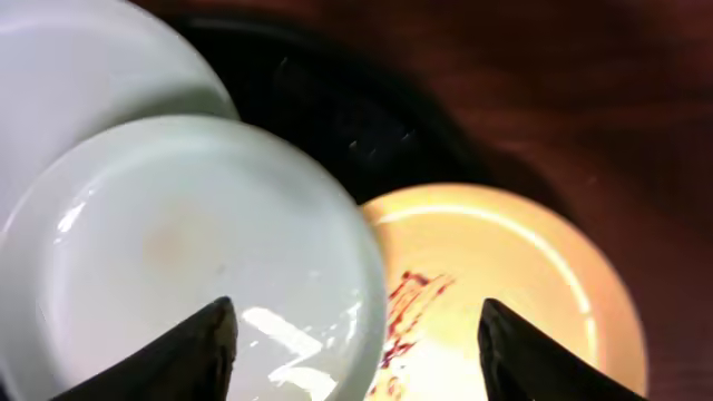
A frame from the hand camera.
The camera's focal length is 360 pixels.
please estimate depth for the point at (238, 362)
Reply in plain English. 20.9 centimeters or so.
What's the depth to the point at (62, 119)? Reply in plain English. It's 20.2 centimeters away.
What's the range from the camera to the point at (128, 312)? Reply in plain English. Looks like 20.9 centimeters.
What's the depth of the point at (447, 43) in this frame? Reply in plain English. About 21.6 centimeters from the camera.
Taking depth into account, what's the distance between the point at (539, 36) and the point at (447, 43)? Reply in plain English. The distance is about 5.7 centimeters.
